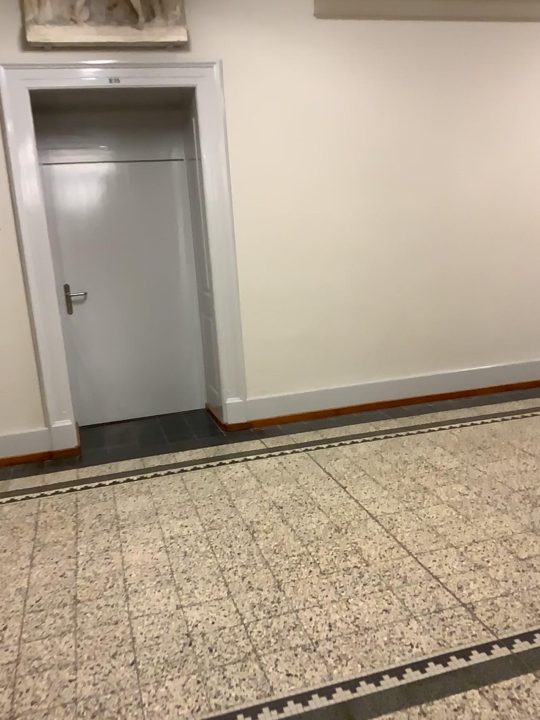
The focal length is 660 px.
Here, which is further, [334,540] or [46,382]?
[46,382]

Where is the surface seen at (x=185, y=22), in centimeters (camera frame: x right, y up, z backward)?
(-54, 217, -422)

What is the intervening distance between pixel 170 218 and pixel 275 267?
3.10 feet

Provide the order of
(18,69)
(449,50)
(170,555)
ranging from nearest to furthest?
(170,555)
(18,69)
(449,50)

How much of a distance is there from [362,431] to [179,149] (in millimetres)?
2467

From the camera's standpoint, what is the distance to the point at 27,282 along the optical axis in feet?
13.7

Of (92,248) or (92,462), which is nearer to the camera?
(92,462)

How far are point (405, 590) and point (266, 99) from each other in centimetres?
330

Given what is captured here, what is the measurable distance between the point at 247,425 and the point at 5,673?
267cm

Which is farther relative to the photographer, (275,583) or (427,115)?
(427,115)

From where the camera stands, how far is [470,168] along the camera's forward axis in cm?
491

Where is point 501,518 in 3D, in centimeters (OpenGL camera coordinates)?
(110, -75, -314)

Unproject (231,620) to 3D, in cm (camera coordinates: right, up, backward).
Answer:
(-14, -98, -248)

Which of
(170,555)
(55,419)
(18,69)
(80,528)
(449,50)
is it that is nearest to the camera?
(170,555)

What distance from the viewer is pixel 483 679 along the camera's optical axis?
2.08 meters

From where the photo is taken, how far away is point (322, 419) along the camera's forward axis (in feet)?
16.1

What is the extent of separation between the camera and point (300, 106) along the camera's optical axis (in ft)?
14.8

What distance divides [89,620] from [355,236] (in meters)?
3.24

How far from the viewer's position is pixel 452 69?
4.77m

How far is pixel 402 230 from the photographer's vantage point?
489 centimetres

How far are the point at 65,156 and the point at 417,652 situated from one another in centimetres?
401

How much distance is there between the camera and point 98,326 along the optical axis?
497cm

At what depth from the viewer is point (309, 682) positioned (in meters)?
2.12
